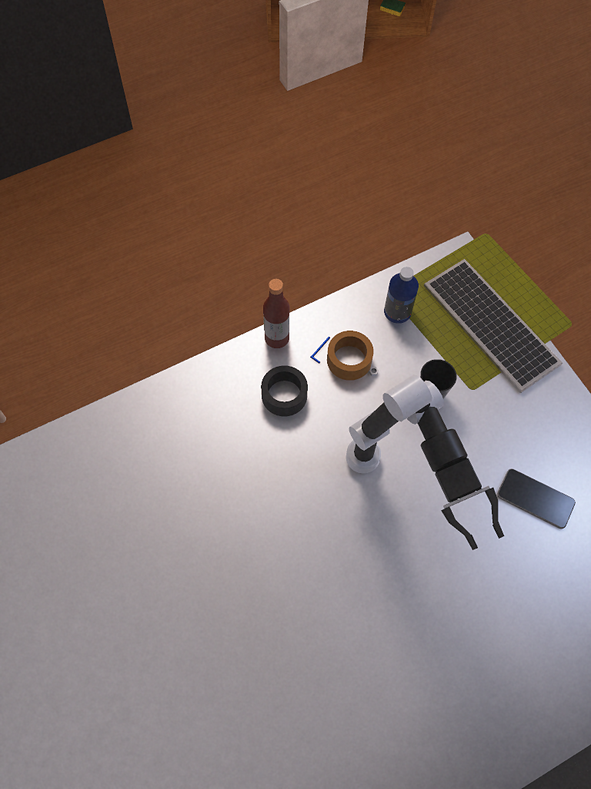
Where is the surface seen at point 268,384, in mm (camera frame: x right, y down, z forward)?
(-61, -22, 1876)

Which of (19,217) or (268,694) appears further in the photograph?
(19,217)

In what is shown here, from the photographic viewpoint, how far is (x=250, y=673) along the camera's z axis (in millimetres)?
1634

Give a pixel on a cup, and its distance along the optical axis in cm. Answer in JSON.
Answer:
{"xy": [439, 375], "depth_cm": 186.6}

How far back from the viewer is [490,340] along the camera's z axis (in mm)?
1946

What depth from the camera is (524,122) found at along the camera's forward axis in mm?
3396

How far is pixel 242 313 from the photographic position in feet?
9.815

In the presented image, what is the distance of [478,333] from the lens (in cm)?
195.2

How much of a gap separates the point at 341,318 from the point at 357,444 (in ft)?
1.328

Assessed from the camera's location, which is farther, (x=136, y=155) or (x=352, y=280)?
(x=136, y=155)

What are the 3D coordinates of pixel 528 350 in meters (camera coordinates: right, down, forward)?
(0.551, -0.105, 1.937)

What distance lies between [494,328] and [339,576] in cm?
70.4

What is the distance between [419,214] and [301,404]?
1589 millimetres

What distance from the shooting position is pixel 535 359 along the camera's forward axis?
75.71 inches

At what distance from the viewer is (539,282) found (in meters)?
3.062

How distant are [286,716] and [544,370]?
96.2 cm

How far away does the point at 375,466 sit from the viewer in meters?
1.799

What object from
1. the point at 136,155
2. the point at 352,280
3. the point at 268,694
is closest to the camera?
the point at 268,694
